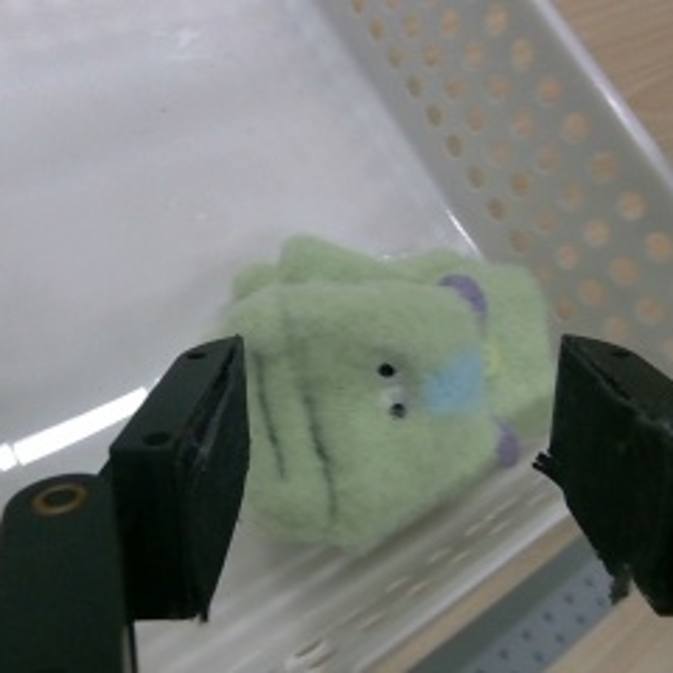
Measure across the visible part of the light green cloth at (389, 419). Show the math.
True size ≈ 7.8 cm
Endpoints: (389, 262), (389, 531)
Size in pixels = 531 - 262 = 269 px
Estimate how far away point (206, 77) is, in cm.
23.8
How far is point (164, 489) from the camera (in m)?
0.068
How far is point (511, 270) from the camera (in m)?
0.199
